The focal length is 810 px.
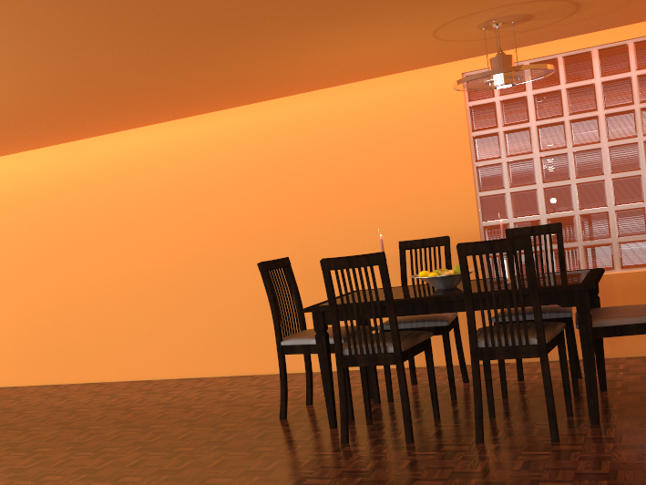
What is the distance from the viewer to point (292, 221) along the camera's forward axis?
5.26m

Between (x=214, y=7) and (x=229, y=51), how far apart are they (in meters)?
0.66

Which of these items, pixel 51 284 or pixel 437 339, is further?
pixel 51 284

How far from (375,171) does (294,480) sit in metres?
2.46

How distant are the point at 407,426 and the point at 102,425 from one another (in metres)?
1.91

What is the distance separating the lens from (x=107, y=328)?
5.85m

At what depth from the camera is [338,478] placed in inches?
117

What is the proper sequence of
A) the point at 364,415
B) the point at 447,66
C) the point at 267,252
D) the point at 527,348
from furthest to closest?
the point at 267,252, the point at 447,66, the point at 364,415, the point at 527,348

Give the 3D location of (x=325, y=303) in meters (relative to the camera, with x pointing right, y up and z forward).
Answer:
(0.01, -0.29, 3.81)

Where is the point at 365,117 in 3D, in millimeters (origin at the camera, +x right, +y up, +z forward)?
(260, 768, 5033)

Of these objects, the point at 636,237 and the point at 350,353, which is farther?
the point at 636,237

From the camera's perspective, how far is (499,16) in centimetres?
351

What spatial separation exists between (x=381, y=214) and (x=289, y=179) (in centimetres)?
66

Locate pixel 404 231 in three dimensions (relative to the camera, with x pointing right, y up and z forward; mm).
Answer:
(494, 68, 4987)

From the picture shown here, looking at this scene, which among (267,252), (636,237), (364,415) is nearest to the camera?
(364,415)

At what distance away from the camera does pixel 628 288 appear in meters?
4.54

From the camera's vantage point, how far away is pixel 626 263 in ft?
14.9

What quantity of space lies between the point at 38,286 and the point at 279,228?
2.08 meters

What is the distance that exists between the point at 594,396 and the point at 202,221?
3.02 metres

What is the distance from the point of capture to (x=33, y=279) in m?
6.08

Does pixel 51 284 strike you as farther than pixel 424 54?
Yes

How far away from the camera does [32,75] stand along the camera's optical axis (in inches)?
131

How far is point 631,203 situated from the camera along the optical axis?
452 centimetres
